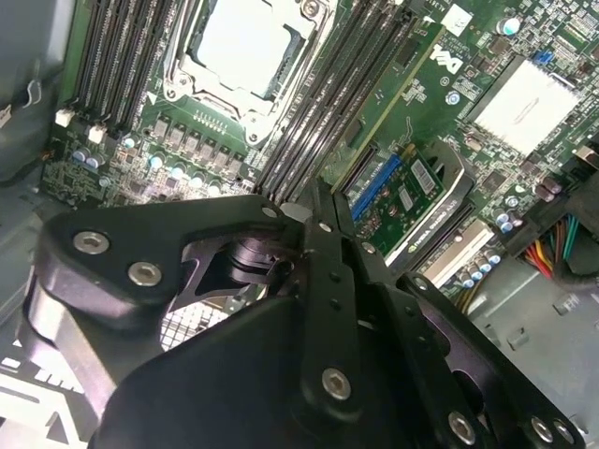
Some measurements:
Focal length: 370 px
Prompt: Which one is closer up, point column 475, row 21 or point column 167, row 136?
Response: point column 475, row 21

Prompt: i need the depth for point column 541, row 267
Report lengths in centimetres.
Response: 23.6

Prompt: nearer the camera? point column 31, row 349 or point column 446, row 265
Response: point column 31, row 349

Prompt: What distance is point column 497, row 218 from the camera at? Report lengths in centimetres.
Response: 25.5

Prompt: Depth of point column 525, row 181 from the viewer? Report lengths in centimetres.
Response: 24.8

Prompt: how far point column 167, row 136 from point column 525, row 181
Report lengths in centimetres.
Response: 24.1

